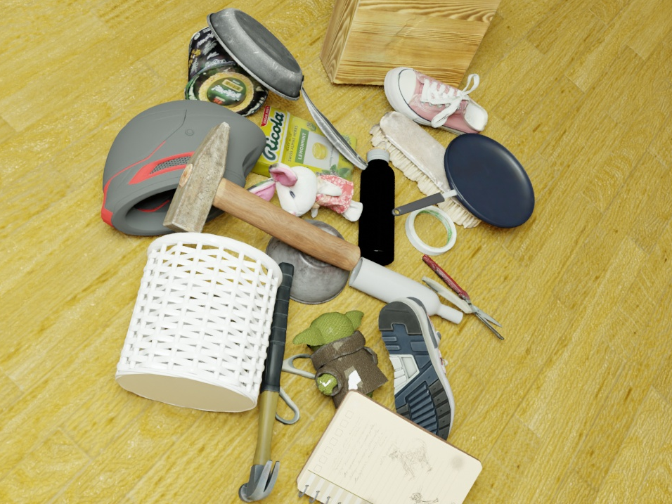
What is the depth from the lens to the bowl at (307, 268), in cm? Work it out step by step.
Edge pixels: (305, 220), (342, 290)
Physical size across the view ≈ 12.7 cm
Size in pixels = sqrt((342 - 305)^2 + (290 - 220)^2) = 79 px
Focal length ≈ 650 px
Depth = focal length * physical size / size in pixels = 650 * 12.7 / 79 = 104.5 cm
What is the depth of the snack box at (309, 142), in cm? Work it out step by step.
Edge pixels: (252, 170), (353, 169)
Physical size across the view ≈ 17.6 cm
Size in pixels = sqrt((353 - 252)^2 + (170 - 169)^2) = 101 px
Depth = focal length * physical size / size in pixels = 650 * 17.6 / 101 = 113.3 cm
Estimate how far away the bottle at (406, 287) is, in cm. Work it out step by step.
Edge pixels: (352, 270), (462, 319)
Physical size across the view ≈ 19.8 cm
Size in pixels = sqrt((462 - 352)^2 + (319 - 270)^2) = 120 px
Depth = focal length * physical size / size in pixels = 650 * 19.8 / 120 = 107.2 cm
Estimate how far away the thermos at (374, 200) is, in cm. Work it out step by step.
Edge pixels: (378, 148), (375, 263)
Physical size across the view ≈ 19.9 cm
Size in pixels = sqrt((378 - 375)^2 + (263 - 148)^2) = 115 px
Depth = focal length * physical size / size in pixels = 650 * 19.9 / 115 = 112.5 cm
